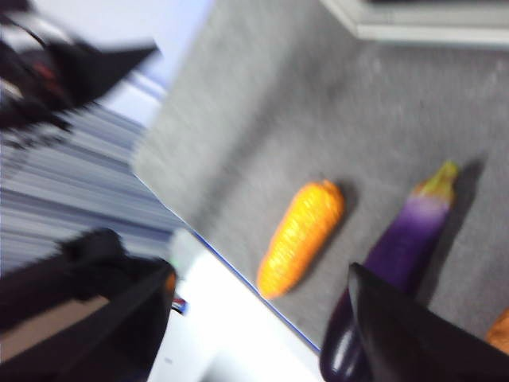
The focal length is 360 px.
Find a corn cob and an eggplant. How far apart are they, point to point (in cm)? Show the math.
Corn cob: at (302, 235), depth ≈ 34.9 cm
Eggplant: at (402, 243), depth ≈ 27.6 cm
Difference across the image ≈ 6.8 cm
Depth difference = 34.9 - 27.6 = 7.3 cm
Total distance = √(difference across the image² + depth difference²) = √(6.8² + 7.3²) = 10.0 cm
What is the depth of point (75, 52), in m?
0.325
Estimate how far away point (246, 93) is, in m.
0.557
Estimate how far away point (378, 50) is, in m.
0.405
